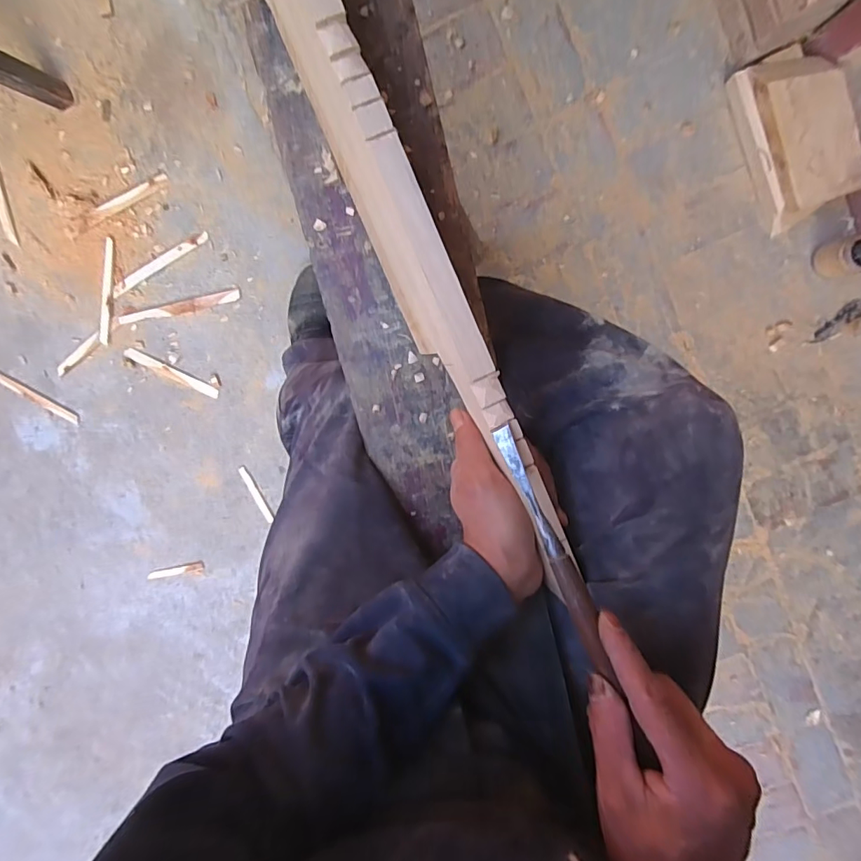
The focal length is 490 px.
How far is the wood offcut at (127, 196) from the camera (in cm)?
97.4
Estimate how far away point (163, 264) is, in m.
0.99
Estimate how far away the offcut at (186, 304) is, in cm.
100.7
